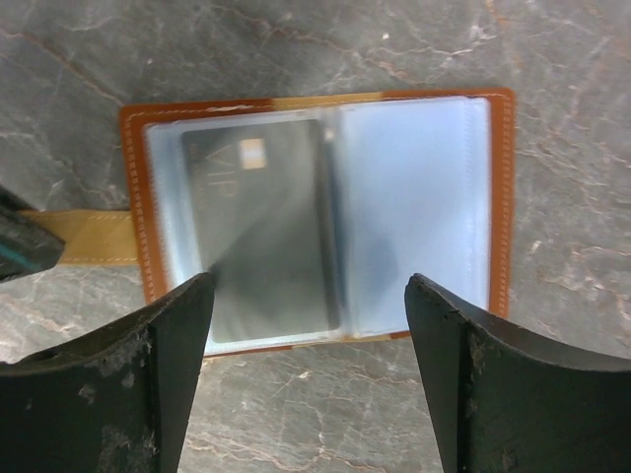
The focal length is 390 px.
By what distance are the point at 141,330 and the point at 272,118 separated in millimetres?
93

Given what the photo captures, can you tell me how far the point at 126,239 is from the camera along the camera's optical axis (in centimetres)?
15.3

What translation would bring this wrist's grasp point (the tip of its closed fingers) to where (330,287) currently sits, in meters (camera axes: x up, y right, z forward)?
(-0.003, 0.009, 0.012)

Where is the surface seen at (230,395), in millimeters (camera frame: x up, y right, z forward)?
(-71, -37, 172)

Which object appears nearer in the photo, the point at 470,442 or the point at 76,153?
the point at 470,442

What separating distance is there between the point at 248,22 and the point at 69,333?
144 mm

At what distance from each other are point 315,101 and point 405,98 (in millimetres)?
38

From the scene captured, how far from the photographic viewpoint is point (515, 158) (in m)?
0.170

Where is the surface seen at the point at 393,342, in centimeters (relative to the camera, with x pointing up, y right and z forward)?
(-4.8, 3.7, 17.8)

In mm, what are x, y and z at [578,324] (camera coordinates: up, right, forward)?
(-43, 131, 190)

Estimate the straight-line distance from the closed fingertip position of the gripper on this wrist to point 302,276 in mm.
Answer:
10

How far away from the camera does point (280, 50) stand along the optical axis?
0.150m

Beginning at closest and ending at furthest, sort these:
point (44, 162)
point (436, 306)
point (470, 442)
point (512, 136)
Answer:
point (470, 442)
point (436, 306)
point (44, 162)
point (512, 136)

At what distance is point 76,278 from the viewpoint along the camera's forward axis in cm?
15.5

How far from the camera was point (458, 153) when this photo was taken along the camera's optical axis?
0.528 feet

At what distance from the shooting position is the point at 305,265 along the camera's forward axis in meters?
0.159

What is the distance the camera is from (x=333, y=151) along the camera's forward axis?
0.499 feet

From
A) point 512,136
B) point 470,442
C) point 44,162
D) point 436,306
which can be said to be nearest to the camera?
point 470,442

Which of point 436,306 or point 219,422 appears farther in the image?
point 219,422

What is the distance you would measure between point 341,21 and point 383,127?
0.146ft

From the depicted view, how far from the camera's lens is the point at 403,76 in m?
0.157

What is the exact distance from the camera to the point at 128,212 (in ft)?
0.498

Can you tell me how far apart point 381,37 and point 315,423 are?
17.1 centimetres

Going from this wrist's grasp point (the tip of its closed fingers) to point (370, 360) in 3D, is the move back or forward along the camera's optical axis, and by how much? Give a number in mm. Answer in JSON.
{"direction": "forward", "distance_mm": 29}

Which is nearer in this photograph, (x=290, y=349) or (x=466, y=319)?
(x=466, y=319)

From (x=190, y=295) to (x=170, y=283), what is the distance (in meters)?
0.039

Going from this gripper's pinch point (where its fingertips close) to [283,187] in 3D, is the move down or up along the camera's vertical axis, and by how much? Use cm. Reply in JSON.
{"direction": "up", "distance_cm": 3.7}
